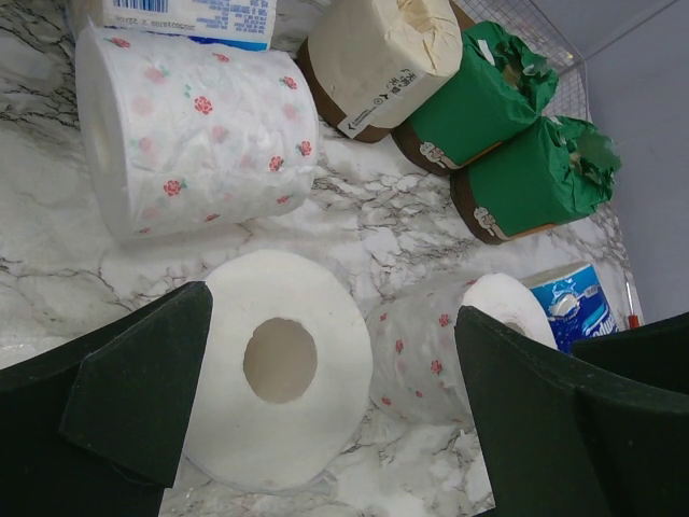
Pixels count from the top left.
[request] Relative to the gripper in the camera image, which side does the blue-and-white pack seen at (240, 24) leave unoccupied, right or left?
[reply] Right.
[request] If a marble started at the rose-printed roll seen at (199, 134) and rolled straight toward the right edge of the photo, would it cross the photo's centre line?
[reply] Yes.
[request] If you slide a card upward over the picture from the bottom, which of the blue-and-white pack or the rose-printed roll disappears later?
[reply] The blue-and-white pack.
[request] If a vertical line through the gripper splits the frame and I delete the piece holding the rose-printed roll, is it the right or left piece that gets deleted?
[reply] Left.
